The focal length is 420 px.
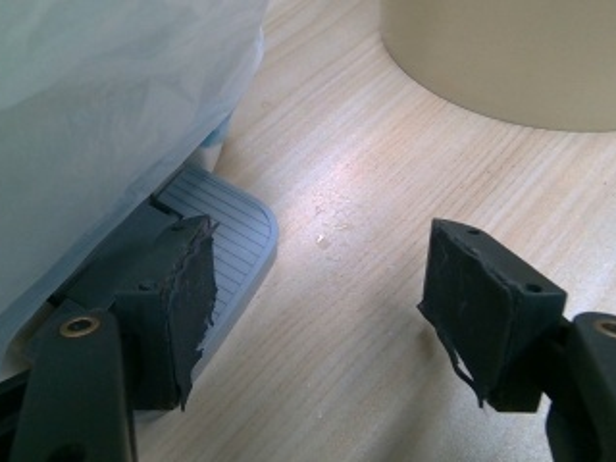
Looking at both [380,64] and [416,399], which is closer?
[416,399]

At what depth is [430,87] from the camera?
0.552 feet

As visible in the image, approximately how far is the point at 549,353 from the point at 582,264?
66mm

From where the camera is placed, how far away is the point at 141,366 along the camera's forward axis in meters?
0.072

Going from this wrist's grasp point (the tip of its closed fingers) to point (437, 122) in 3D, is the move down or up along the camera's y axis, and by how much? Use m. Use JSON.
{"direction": "up", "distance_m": 0.048}

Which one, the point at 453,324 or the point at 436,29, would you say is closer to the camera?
the point at 453,324

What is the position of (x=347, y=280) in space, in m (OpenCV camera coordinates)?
(0.012, 0.015, 0.125)

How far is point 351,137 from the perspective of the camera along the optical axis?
15.7cm

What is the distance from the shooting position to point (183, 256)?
0.081 meters

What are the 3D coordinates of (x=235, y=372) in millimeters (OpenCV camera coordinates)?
(-20, 38, 112)

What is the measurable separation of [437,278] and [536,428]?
0.039 meters

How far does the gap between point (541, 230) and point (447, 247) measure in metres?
0.057

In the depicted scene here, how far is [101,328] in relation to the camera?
64 mm

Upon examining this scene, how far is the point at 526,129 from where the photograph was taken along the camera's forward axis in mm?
155

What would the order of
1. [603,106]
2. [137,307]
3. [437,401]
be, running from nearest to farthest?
[137,307]
[437,401]
[603,106]

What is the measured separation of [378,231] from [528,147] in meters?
0.065

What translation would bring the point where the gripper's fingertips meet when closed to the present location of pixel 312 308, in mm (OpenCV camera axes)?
(-3, 15, 7)

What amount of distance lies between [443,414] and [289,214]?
0.074 metres

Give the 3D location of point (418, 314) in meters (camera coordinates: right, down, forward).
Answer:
(0.031, 0.024, 0.119)

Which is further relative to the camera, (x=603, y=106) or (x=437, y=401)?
(x=603, y=106)

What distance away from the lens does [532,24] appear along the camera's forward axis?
129mm

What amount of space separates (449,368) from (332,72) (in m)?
0.127

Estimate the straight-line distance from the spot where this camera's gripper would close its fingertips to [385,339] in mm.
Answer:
28

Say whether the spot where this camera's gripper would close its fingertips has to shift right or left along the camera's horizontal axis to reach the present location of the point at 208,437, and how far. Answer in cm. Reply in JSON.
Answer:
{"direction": "left", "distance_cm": 2.9}

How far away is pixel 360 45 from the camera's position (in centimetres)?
18.8

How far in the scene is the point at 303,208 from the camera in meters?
0.141

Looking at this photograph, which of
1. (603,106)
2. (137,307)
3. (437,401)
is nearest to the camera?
(137,307)
